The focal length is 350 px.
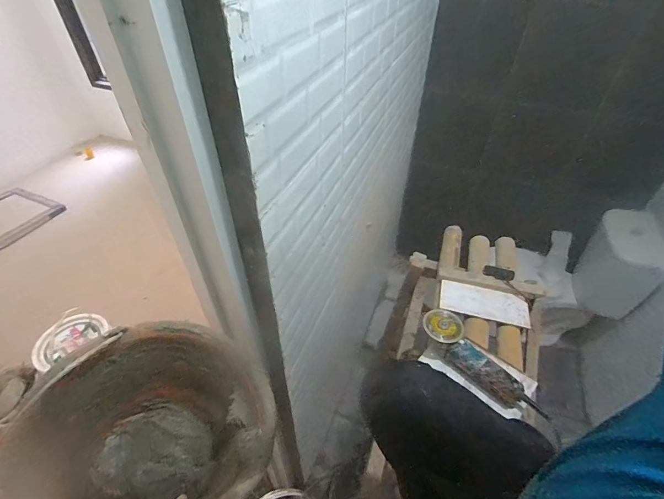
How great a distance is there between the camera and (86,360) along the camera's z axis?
399mm

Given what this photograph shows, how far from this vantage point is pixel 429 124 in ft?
6.38

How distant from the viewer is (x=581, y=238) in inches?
64.65

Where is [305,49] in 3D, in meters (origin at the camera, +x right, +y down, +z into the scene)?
(-0.037, -0.279, 0.486)

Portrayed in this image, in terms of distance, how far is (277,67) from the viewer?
0.43 metres

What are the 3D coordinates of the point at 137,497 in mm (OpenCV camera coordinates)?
(-259, 330, 464)

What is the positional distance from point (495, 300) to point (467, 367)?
10.80 inches

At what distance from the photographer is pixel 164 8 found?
312mm

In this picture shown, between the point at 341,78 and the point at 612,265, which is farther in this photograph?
the point at 612,265

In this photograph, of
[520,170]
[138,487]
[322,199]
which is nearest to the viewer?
[138,487]

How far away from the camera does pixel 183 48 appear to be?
0.34 meters

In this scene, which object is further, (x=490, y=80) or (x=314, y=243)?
(x=490, y=80)

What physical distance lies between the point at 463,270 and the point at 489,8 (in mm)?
1072

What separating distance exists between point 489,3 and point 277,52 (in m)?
1.39

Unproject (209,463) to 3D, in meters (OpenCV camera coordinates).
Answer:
(-0.181, 0.315, 0.514)

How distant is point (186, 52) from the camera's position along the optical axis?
1.138ft

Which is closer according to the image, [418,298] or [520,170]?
[418,298]

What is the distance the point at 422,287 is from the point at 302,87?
879 mm

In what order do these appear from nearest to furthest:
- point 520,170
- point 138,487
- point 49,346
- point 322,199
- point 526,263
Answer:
point 138,487, point 322,199, point 49,346, point 520,170, point 526,263

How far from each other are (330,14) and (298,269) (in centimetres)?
43.7

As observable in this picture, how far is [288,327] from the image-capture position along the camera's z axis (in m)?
0.75

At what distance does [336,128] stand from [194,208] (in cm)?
34.5

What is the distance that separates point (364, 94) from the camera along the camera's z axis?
79.5cm
